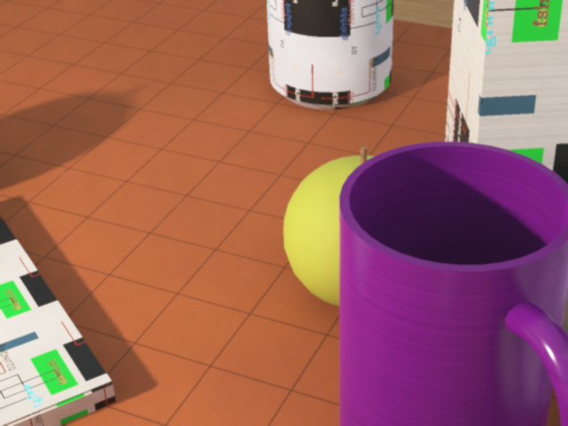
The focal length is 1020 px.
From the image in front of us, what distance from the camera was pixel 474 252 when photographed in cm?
35.8

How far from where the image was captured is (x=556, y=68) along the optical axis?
39.8 cm

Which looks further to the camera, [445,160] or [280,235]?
[280,235]

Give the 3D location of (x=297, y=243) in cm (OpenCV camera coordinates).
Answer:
(0.5, 1.2, 40.0)

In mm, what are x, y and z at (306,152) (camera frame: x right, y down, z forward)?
(12, -32, 531)

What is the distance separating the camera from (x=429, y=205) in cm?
35.0

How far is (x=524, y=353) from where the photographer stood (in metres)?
0.30

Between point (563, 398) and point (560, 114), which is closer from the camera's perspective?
point (563, 398)

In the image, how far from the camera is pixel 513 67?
0.40 meters

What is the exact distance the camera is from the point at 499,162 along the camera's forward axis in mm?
335

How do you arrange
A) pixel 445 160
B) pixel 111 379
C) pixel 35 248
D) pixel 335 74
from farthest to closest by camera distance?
pixel 335 74 > pixel 35 248 > pixel 111 379 > pixel 445 160

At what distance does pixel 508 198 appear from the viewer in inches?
13.35

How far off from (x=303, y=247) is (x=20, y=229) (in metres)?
0.15

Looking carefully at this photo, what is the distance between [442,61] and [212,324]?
27.0cm

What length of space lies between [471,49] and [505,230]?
101mm

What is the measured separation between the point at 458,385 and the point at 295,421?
0.284 feet

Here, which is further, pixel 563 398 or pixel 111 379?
pixel 111 379

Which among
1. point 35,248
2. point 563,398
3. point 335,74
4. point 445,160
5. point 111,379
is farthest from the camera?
point 335,74

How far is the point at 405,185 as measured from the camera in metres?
0.34

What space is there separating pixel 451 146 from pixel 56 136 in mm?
281

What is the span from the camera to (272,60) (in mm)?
572

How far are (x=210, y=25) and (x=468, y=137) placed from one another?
0.28 meters

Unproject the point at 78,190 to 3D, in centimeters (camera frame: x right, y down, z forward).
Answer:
(-10.2, -1.1, 50.7)
